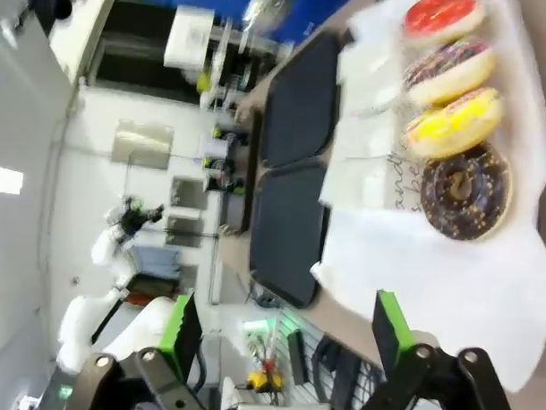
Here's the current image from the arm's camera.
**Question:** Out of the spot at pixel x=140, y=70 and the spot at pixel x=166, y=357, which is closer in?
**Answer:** the spot at pixel x=166, y=357

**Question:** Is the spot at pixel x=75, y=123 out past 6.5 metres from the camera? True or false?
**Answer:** false

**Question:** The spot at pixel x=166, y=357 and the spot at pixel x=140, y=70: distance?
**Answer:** about 4.39 metres

